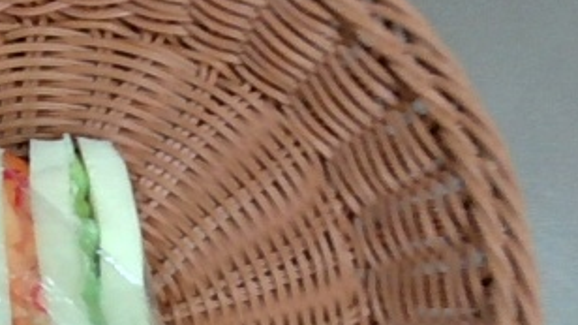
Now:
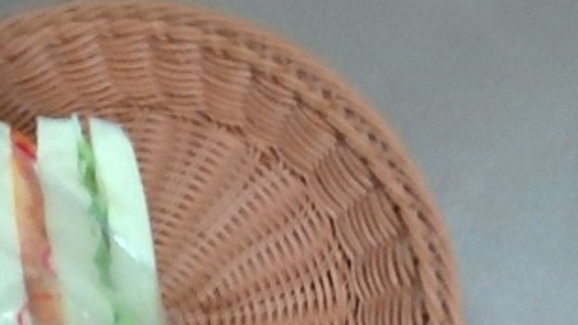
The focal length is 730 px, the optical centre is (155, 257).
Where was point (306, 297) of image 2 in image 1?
[300, 271]
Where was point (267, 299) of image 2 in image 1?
[248, 280]
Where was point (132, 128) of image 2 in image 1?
[26, 52]
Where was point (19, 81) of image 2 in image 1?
out of view
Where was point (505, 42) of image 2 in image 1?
out of view
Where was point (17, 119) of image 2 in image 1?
out of view
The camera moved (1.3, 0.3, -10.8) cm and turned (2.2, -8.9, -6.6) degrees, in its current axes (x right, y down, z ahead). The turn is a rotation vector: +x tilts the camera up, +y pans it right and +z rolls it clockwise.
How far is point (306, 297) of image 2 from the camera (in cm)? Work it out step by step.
Match in image 1: (300, 271)
Lens distortion: small
With the camera's turn undone = (300, 271) rotated by (-2.2, 8.9, 6.6) degrees = (418, 324)
Shift in x = 418 − 306 = 112 px
Pixels from centre = 418 − 155 = 263 px
Depth = (focal length × move right − pixels from centre × move ahead) ÷ shift = (730 × 1.3 − 263 × (-10.8)) ÷ 112 = (949 − (-2840.4)) ÷ 112 = 3789.4 ÷ 112 = 33.8 cm
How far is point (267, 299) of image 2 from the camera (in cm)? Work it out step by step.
Match in image 1: (248, 280)
Lens distortion: small
With the camera's turn undone = (248, 280) rotated by (-2.2, 8.9, 6.6) degrees = (362, 327)
Shift in x = 362 − 267 = 95 px
Pixels from centre = 362 − 155 = 207 px
Depth = (focal length × move right − pixels from centre × move ahead) ÷ shift = (730 × 1.3 − 207 × (-10.8)) ÷ 95 = (949 − (-2235.6)) ÷ 95 = 3184.6 ÷ 95 = 33.5 cm
